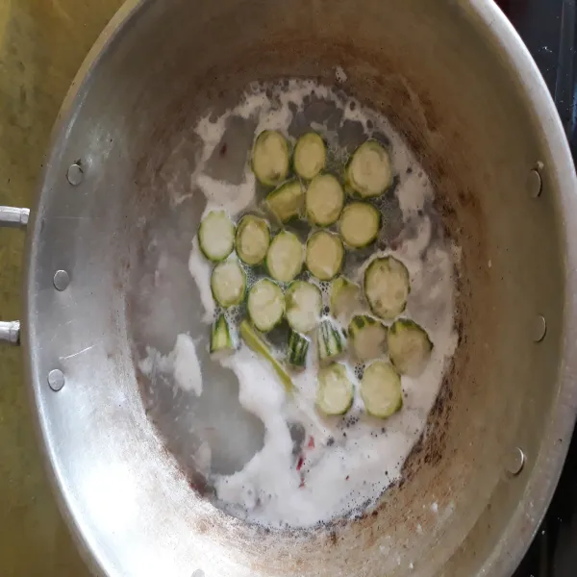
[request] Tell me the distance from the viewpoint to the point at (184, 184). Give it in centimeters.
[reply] 62.7 cm
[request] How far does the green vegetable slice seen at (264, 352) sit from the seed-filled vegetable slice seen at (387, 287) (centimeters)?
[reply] 9.3 cm
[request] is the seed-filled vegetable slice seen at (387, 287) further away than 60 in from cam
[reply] no
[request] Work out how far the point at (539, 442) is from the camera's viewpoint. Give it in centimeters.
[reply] 48.0 cm
